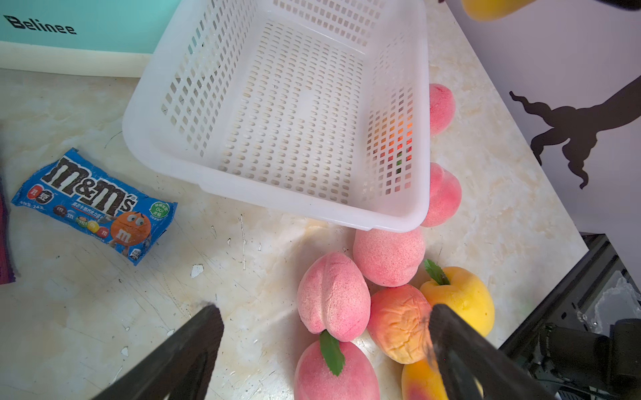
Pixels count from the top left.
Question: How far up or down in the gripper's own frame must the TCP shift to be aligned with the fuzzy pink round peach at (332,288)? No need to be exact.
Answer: down by 3 in

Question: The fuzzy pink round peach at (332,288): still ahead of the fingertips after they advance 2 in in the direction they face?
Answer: yes

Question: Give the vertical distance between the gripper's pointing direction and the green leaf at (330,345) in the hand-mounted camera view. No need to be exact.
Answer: down by 5 in

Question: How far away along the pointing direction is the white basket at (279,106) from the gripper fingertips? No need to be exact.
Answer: approximately 11 in

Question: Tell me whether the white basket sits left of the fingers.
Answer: yes

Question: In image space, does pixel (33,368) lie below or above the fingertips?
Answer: below

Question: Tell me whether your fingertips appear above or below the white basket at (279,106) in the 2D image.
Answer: below

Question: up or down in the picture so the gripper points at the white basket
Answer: up

